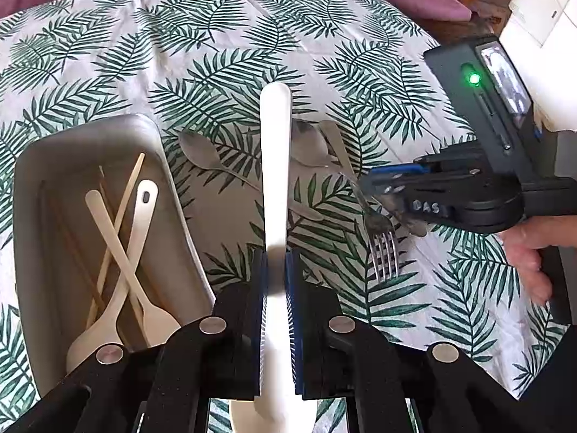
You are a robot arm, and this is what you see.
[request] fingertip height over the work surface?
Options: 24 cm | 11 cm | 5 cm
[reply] 11 cm
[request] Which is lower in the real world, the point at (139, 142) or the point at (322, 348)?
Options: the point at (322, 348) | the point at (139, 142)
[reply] the point at (139, 142)
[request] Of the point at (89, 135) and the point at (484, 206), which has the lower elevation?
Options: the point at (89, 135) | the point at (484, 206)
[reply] the point at (89, 135)
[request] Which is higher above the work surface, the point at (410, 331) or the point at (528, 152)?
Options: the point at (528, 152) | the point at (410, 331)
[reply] the point at (528, 152)
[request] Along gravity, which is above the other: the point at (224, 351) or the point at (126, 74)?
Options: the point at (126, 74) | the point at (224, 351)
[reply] the point at (224, 351)
